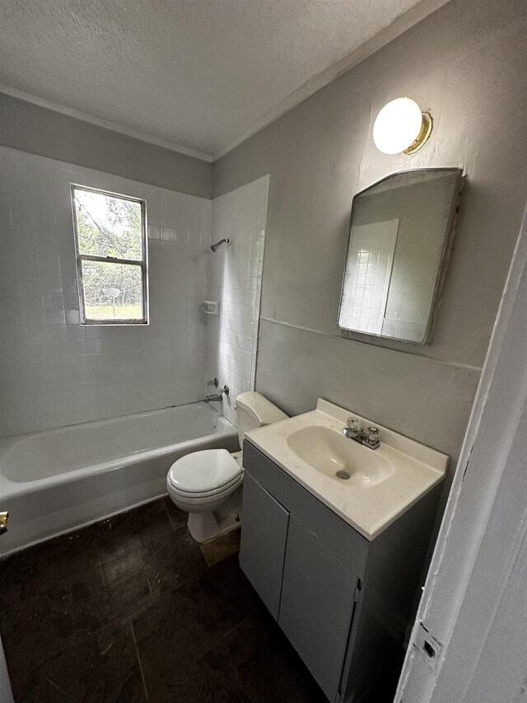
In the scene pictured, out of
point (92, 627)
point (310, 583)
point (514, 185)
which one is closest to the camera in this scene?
point (514, 185)

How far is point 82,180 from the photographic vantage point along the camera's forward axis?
188cm

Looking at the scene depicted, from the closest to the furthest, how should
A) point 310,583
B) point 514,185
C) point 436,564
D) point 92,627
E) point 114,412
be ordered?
point 436,564
point 514,185
point 310,583
point 92,627
point 114,412

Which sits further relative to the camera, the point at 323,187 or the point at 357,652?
the point at 323,187

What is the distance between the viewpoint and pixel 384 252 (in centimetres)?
112

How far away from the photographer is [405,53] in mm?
1022

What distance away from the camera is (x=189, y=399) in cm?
270

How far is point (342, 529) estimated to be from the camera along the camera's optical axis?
2.70ft

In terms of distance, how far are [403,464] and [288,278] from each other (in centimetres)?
110

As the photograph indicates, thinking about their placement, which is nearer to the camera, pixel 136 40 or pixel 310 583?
pixel 310 583

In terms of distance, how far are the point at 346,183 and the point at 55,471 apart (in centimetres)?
260

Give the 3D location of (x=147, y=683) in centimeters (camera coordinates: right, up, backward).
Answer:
(-43, -125, -103)

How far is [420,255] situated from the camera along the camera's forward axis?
1.01 m

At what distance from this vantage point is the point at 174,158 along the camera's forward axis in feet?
7.04

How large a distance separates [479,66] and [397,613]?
6.17 feet

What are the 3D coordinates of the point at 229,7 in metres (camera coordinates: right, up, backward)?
(-0.13, 1.31, -1.04)

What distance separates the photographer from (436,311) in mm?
990

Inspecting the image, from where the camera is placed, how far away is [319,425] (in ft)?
4.33

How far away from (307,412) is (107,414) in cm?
176

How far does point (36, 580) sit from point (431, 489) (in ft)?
6.17

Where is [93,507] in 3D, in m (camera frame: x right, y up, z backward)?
(-1.05, -0.96, -1.68)

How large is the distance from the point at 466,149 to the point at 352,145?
0.50 meters

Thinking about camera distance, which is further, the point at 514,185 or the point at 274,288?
the point at 274,288
